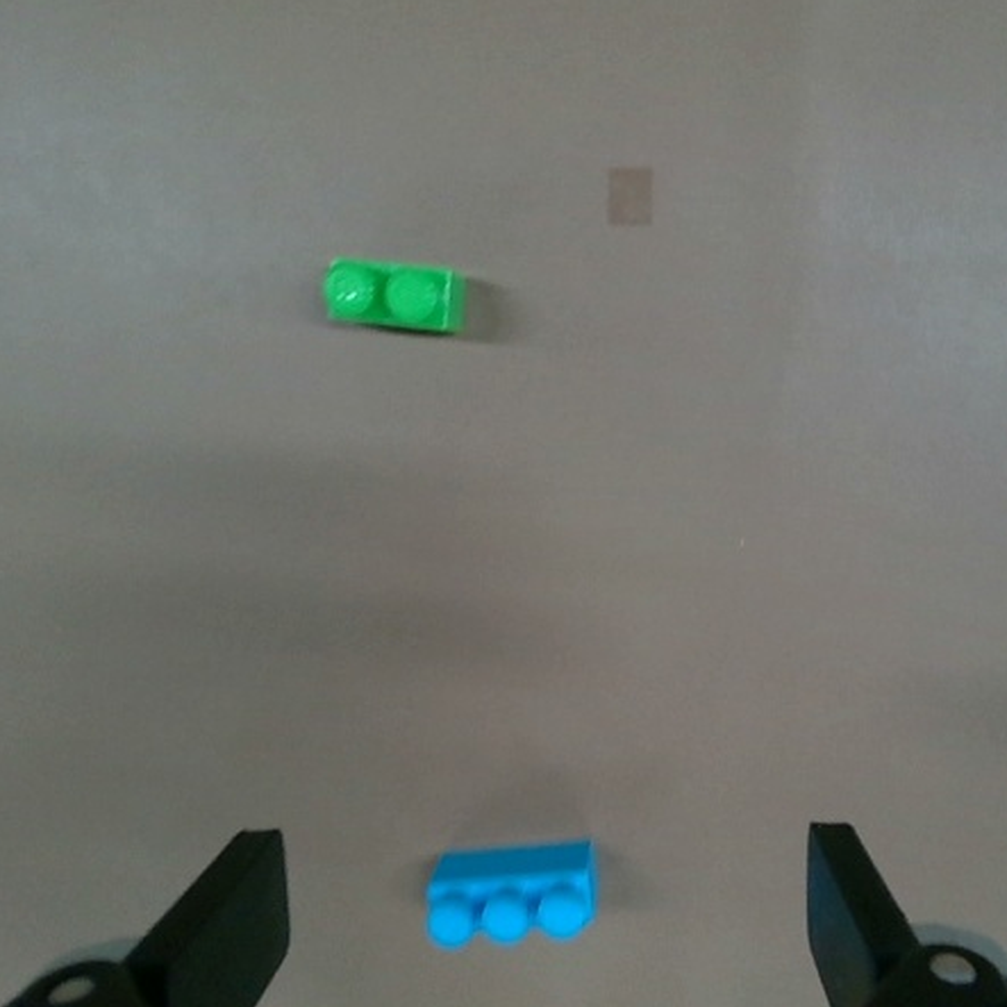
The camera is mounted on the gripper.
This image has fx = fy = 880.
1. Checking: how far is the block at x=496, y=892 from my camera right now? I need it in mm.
It's 503mm away.
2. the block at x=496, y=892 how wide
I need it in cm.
Probably around 5.5cm.
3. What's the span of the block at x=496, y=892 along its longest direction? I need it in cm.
Around 9.6cm, longest side.
